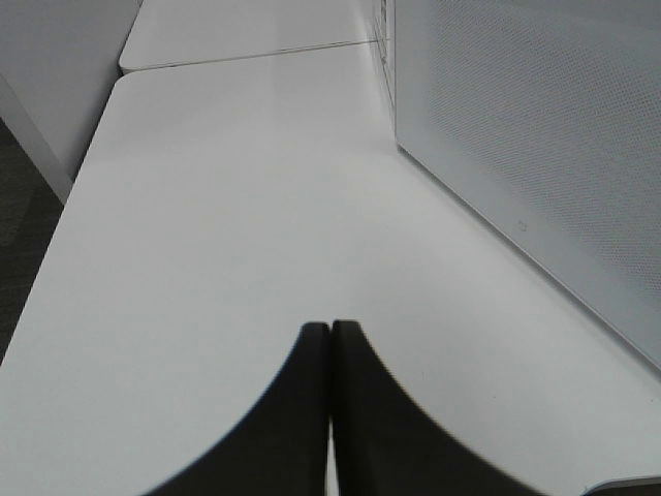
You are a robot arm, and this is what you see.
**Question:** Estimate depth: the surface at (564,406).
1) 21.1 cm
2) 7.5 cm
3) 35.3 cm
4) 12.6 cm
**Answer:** 3

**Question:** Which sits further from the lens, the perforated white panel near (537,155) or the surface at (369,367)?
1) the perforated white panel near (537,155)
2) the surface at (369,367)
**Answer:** 1

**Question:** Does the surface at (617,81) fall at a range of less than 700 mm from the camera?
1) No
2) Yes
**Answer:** 2

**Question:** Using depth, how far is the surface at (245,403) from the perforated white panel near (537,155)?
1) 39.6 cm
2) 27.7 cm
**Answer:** 2

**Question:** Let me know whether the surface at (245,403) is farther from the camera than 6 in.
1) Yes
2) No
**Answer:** 1

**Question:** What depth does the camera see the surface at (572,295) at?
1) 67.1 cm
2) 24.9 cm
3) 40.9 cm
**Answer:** 3

